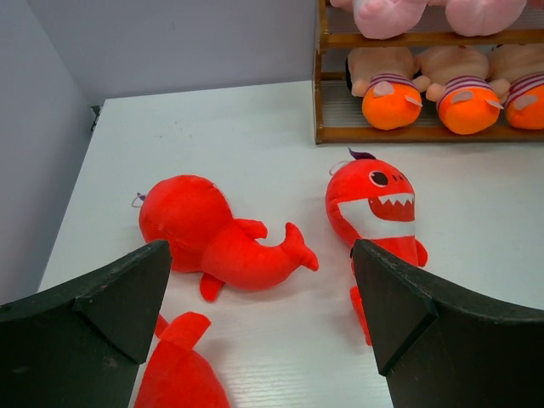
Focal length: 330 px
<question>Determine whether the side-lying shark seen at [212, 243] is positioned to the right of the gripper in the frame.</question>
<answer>no</answer>
